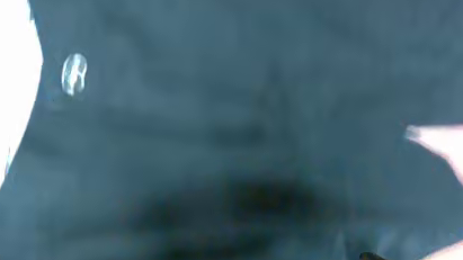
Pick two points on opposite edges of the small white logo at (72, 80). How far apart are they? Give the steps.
Real span ≈ 3.0 cm
Edge pixels: (71, 96), (76, 53)
Span in the image = √((76 - 71)² + (96 - 53)²) = 43 px
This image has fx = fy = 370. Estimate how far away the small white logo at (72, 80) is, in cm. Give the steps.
Depth = focal length · real span / span in the image = 370 · 3.0 / 43 = 25.8 cm
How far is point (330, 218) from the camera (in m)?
0.357
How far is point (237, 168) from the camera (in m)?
0.314
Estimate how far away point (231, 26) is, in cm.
27.1
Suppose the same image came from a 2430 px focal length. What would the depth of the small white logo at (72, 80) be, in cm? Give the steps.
Depth = focal length · real span / span in the image = 2430 · 3.0 / 43 = 169.5 cm
